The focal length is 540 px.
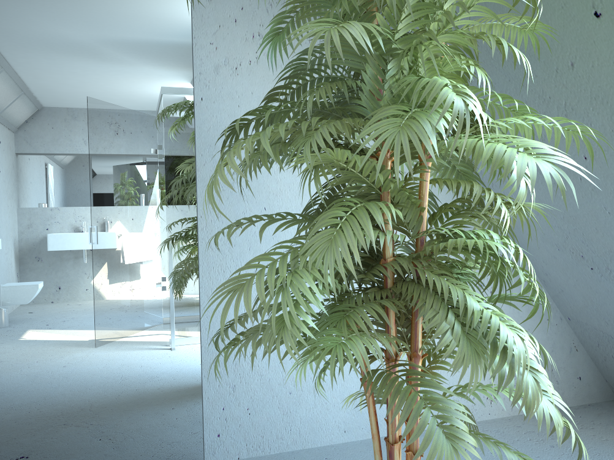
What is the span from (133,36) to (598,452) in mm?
2613

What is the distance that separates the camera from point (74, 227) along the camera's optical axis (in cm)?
214

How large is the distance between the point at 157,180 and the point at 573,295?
79.8 inches

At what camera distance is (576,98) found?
6.03 feet

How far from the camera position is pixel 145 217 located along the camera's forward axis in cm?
222

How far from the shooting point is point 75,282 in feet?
7.03

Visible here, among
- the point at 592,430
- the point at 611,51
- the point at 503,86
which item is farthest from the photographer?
the point at 592,430

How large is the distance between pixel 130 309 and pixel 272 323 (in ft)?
4.38

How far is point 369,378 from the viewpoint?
125 centimetres

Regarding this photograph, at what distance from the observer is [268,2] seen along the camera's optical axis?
234 centimetres

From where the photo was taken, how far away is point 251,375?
92.5 inches

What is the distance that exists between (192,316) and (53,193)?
74 cm

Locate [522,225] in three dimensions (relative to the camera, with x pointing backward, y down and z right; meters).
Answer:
(-1.50, -0.01, 0.59)

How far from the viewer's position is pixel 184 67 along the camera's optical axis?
7.40 feet

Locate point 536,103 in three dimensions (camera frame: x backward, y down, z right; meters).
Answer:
(-2.00, -0.47, 0.84)

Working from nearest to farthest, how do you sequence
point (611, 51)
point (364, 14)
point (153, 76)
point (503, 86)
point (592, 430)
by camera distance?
point (364, 14)
point (611, 51)
point (503, 86)
point (153, 76)
point (592, 430)

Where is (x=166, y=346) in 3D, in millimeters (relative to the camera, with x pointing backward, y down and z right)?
(-2253, 484, -581)

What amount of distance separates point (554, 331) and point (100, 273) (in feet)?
7.39

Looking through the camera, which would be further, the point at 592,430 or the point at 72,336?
the point at 592,430

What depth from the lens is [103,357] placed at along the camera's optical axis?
7.15ft

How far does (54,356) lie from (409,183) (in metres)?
1.60
